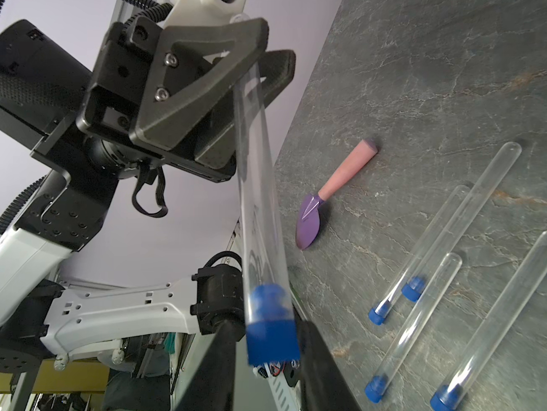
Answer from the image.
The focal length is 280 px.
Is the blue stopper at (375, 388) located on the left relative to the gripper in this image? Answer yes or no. No
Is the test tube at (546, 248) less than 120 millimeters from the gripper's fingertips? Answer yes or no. No
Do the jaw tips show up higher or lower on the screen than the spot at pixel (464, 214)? In the photo, the jaw tips appear lower than the spot at pixel (464, 214).
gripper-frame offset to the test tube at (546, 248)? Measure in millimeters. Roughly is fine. Shift 203 millimeters right, 45 millimeters down and 101 millimeters forward.
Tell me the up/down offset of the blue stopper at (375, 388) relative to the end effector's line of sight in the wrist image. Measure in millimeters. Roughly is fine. Shift 208 millimeters down to line up.
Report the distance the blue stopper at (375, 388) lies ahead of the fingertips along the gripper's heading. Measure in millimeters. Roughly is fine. That'd be 103 millimeters.
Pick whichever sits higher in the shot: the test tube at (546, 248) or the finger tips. The test tube at (546, 248) is higher in the shot.
